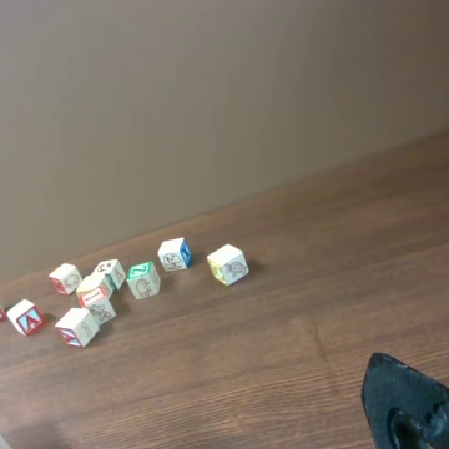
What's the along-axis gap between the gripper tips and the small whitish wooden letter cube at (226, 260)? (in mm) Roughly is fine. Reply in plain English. Estimated 316 mm.
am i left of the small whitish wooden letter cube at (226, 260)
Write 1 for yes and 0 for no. 1
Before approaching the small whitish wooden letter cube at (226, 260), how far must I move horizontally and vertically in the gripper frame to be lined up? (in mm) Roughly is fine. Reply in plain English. Move 61 mm to the right and 150 mm down.
